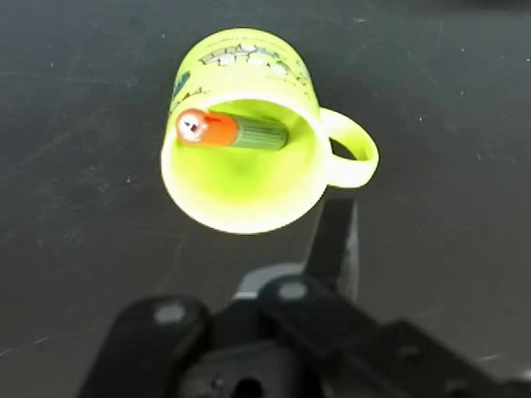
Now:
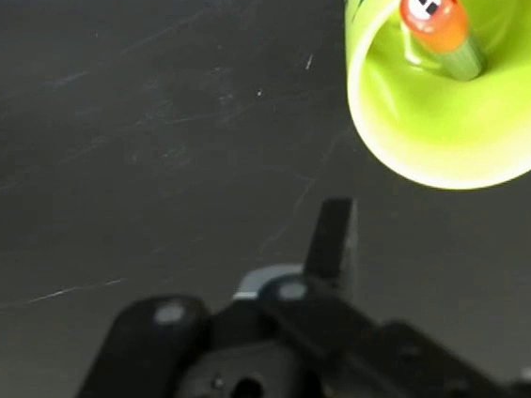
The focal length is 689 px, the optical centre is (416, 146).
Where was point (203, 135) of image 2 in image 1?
[91, 217]
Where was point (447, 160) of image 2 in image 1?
[256, 212]
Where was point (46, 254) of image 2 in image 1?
out of view
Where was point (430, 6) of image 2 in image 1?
[192, 126]
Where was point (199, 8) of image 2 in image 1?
[70, 127]
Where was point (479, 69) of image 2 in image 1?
[284, 141]
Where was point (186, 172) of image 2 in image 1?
[83, 246]
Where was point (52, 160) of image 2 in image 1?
out of view
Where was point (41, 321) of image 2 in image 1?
out of view
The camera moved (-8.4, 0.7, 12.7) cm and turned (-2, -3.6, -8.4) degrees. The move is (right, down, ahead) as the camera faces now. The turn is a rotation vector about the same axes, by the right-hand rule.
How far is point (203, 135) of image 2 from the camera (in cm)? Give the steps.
Same point in image 1: (91, 217)
Lens distortion: small
Corrected for the turn = (91, 217) rotated by (2, 3.6, 8.4) degrees = (138, 148)
Shift in x = 138 − 203 = -65 px
Pixels from centre = 138 − 416 = -278 px
Depth = (focal length × move right − pixels from centre × move ahead) ÷ shift = (689 × (-8.4) − (-278) × 12.7) ÷ (-65) = (-5787.6 − (-3530.6)) ÷ (-65) = -2257 ÷ (-65) = 34.7 cm
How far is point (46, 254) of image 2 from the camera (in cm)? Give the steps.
Same point in image 1: out of view, so can't triangulate
Depth by eye ≈ 37.9 cm
